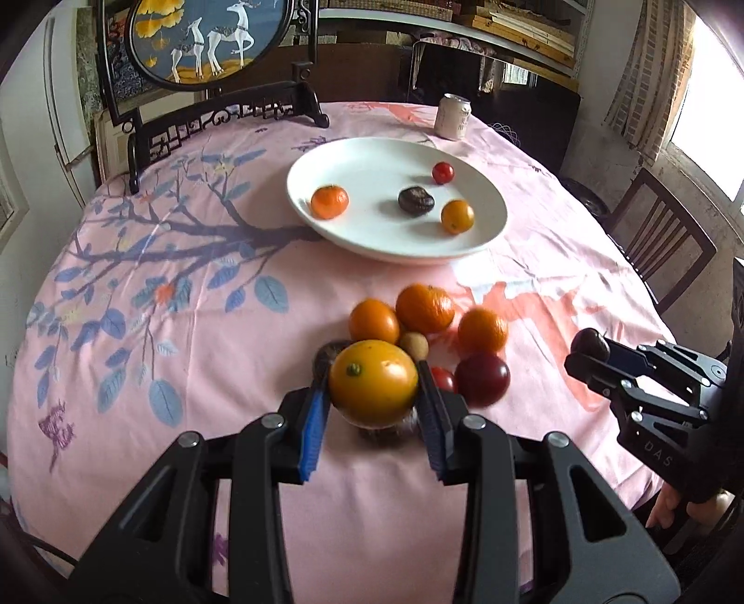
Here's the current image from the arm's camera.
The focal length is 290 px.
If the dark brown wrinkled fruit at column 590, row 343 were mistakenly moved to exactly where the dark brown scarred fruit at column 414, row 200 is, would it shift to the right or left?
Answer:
Left
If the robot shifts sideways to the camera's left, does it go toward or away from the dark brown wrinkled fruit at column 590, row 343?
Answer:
Away from
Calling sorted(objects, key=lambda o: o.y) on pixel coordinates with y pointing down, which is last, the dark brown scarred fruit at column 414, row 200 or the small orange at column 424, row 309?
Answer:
The small orange
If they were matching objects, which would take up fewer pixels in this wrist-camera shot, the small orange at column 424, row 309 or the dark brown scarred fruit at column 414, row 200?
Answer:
The dark brown scarred fruit
